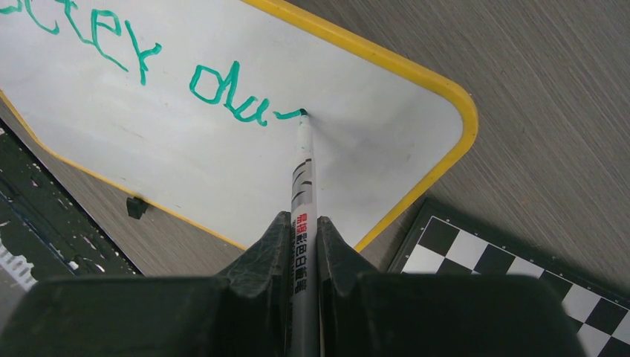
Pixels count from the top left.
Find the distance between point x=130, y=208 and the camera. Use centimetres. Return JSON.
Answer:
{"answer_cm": 35.3}
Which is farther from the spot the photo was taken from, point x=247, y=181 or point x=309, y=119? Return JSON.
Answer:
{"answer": "point x=247, y=181"}
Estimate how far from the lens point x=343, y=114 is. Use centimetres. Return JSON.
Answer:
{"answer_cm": 16.1}
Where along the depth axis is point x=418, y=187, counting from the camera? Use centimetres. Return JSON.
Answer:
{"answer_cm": 17.9}
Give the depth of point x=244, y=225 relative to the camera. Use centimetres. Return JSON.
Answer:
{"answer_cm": 31.2}
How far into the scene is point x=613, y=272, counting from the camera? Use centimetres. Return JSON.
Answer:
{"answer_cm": 37.7}
